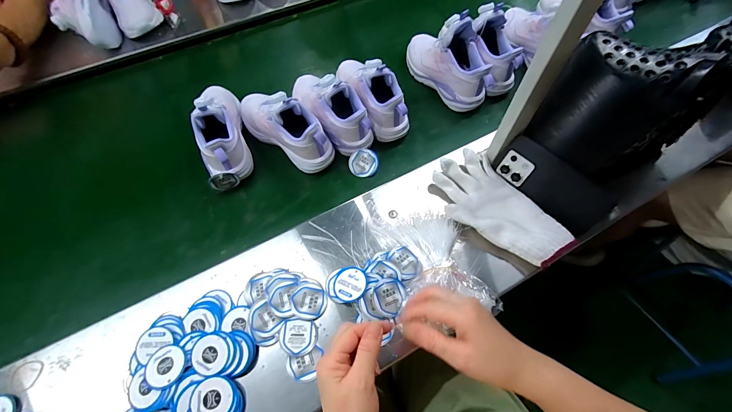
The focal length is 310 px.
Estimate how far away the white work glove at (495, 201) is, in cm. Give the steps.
Edge pixels: (440, 160), (551, 263)
Physical size across the view ≈ 22.9 cm
Apparent size = √((551 - 440)² + (263 - 160)²) = 151 px
Depth = focal length · physical size / apparent size = 310 · 22.9 / 151 = 47.0 cm
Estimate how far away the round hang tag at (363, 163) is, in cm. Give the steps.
Edge pixels: (348, 163), (379, 163)
Physical size across the view ≈ 5.6 cm
Apparent size = 379 - 348 = 31 px
Depth = focal length · physical size / apparent size = 310 · 5.6 / 31 = 56.0 cm
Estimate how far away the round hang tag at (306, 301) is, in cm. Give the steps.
Edge pixels: (309, 281), (309, 320)
Physical size across the view ≈ 5.2 cm
Apparent size = 320 - 281 = 39 px
Depth = focal length · physical size / apparent size = 310 · 5.2 / 39 = 41.3 cm
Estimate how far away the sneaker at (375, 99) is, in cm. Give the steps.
Edge pixels: (350, 59), (399, 138)
Physical size across the view ≈ 17.5 cm
Apparent size = √((399 - 350)² + (138 - 59)²) = 93 px
Depth = focal length · physical size / apparent size = 310 · 17.5 / 93 = 58.3 cm
